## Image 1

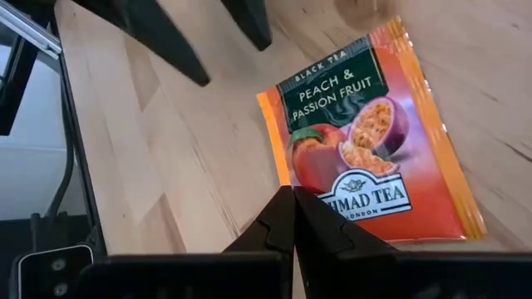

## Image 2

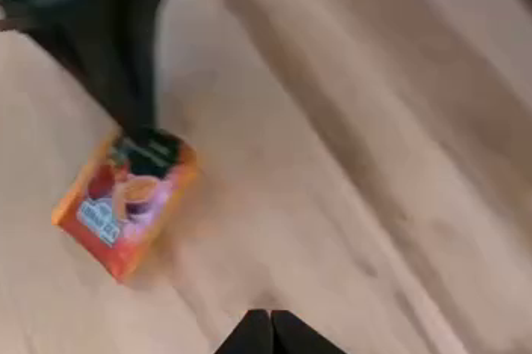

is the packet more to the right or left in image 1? right
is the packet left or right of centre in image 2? left
